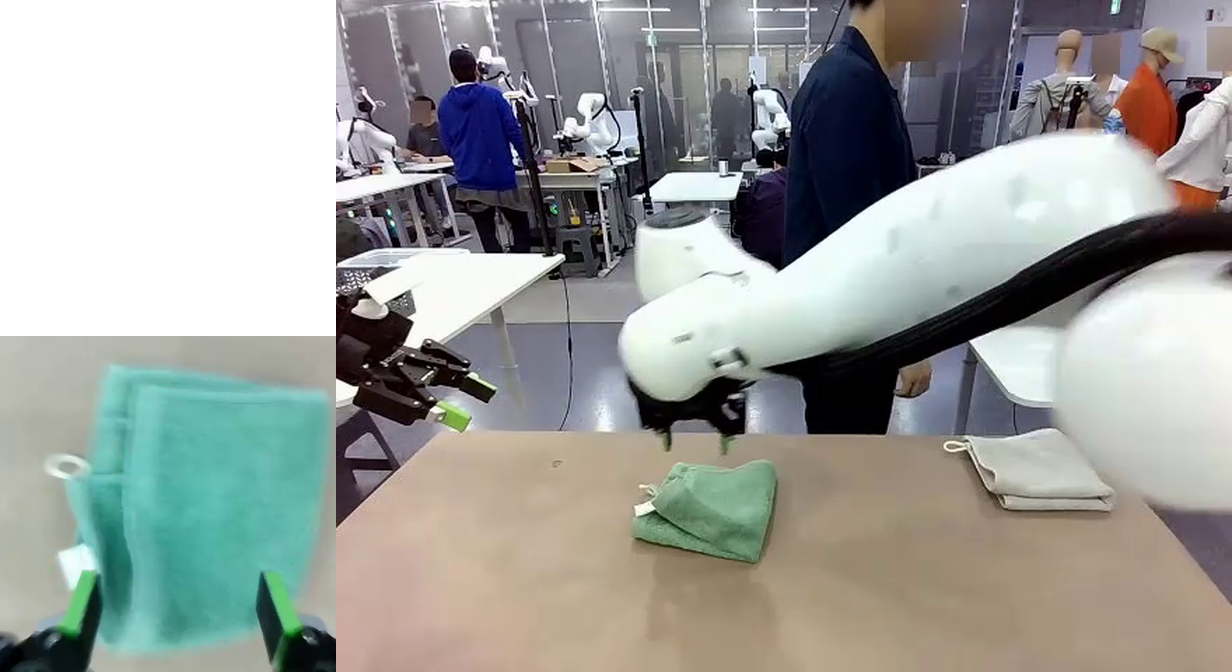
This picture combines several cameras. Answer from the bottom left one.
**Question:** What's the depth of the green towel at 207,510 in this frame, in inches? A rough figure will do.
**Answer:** Somewhere near 10 in.

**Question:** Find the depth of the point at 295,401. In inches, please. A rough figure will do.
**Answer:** The point at 295,401 sits about 9 in away.

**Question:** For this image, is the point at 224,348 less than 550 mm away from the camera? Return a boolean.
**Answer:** True

